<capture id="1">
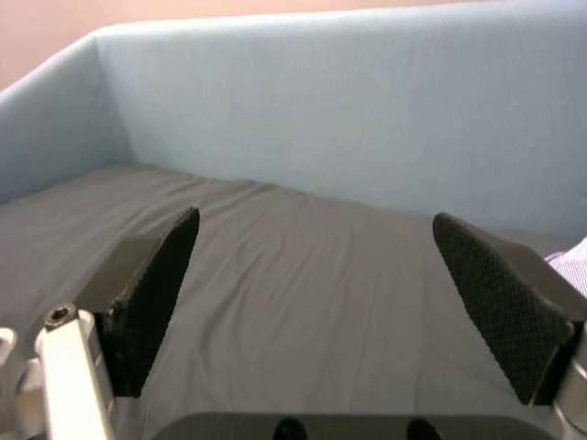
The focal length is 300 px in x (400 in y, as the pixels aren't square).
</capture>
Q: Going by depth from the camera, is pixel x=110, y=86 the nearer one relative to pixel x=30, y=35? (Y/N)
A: Y.
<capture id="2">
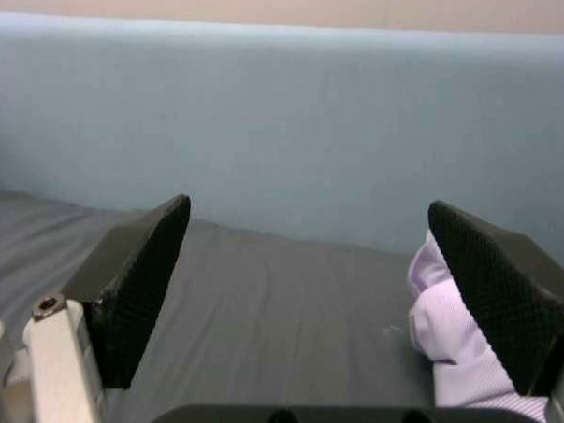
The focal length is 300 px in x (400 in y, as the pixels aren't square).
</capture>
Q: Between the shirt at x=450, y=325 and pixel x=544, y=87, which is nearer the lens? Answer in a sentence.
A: Between pixel x=544, y=87 and the shirt at x=450, y=325, the one closer to the camera is the shirt at x=450, y=325.
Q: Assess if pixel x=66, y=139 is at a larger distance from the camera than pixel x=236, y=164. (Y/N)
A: Y.
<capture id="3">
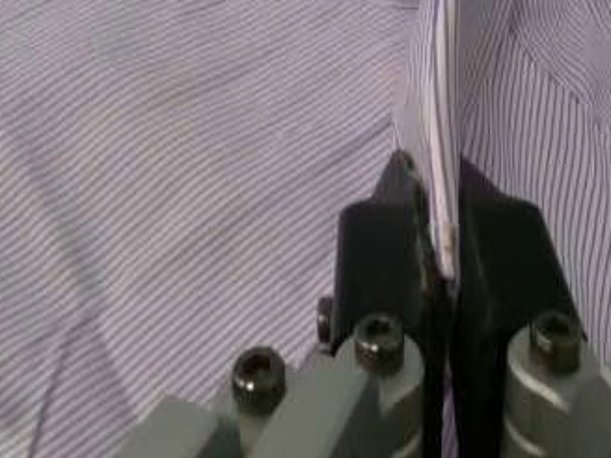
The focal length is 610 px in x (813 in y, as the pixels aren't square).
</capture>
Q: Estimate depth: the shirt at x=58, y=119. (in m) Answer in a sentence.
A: The picture puts the shirt at x=58, y=119 at a depth of 0.205 m.
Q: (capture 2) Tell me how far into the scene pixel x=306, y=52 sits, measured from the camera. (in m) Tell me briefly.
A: The camera's distance to pixel x=306, y=52 comes out to 0.509 m.
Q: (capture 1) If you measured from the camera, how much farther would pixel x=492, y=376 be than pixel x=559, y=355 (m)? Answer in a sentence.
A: Pixel x=492, y=376 sits deeper in the scene than pixel x=559, y=355, by 0.271 m.
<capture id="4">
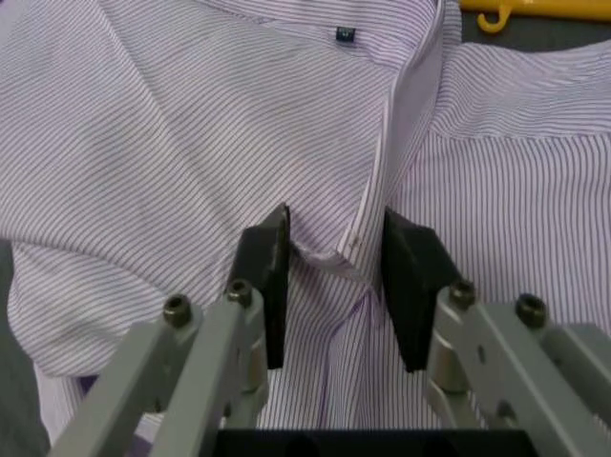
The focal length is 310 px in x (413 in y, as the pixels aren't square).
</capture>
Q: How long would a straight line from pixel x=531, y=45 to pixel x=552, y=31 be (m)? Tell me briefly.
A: The straight-line distance between pixel x=531, y=45 and pixel x=552, y=31 is 0.018 m.
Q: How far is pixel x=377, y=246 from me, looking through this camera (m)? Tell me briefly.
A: Pixel x=377, y=246 is at a depth of 0.138 m.
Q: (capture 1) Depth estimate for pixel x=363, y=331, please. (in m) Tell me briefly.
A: Pixel x=363, y=331 lies at roughly 0.397 m from the camera.
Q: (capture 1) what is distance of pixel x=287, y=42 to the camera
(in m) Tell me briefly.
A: In camera coordinates, pixel x=287, y=42 has a depth of 0.650 m.
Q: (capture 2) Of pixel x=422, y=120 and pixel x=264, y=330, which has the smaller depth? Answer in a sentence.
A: Comparing how far pixel x=422, y=120 and pixel x=264, y=330 are from the camera, the nearer is pixel x=264, y=330.
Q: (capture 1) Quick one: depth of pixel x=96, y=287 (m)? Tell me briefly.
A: Pixel x=96, y=287 appears at a camera distance of 0.082 m.
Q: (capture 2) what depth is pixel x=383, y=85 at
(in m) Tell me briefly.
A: Pixel x=383, y=85 is at a depth of 0.488 m.
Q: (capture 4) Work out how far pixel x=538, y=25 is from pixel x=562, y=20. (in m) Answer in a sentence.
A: Measured point to point, pixel x=538, y=25 and pixel x=562, y=20 are 0.016 m apart.
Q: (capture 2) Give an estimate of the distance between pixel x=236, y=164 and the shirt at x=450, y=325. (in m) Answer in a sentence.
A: In the real scene, pixel x=236, y=164 and the shirt at x=450, y=325 are separated by 0.408 m, point to point.
